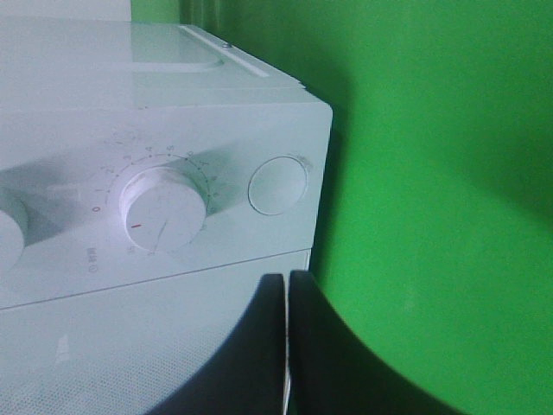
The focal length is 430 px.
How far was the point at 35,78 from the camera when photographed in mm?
208

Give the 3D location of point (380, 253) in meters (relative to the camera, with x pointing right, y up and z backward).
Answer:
(0.053, -0.032, -0.222)

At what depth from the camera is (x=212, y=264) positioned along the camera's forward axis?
241 millimetres

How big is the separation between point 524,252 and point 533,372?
4.1cm

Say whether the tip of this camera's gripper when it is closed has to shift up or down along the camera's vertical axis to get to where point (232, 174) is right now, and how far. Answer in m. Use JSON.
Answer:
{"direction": "up", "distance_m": 0.040}

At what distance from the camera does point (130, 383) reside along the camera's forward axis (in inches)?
10.12

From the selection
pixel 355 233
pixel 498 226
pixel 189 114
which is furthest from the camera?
pixel 355 233

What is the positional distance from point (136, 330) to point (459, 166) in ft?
0.616

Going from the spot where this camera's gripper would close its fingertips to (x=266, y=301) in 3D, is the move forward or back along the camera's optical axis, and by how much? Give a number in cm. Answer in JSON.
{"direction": "back", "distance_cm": 2.4}

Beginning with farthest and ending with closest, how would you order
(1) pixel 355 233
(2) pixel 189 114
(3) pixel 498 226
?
(1) pixel 355 233 > (2) pixel 189 114 > (3) pixel 498 226

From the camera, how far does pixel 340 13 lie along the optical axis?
0.823ft

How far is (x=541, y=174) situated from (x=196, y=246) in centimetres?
16.0

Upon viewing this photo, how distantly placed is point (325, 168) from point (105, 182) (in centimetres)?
12.8

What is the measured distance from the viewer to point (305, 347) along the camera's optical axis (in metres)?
0.079

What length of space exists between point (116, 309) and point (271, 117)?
13.0 centimetres

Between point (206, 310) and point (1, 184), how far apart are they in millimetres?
129

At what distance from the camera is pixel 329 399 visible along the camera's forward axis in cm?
6.3

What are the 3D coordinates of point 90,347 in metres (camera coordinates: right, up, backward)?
(-0.100, -0.084, -0.235)

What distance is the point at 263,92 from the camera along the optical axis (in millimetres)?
235

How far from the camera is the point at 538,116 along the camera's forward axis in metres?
0.146

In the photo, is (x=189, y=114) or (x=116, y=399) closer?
(x=189, y=114)

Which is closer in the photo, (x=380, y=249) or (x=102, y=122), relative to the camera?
(x=102, y=122)

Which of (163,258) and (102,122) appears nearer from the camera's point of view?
(102,122)

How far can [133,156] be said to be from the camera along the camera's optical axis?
195mm

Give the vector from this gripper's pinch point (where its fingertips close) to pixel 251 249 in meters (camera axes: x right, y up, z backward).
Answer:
(-0.015, -0.002, -0.125)

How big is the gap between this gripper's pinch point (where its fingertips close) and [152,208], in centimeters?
9.3

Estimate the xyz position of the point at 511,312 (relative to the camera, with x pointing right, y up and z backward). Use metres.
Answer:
(0.084, -0.044, -0.157)
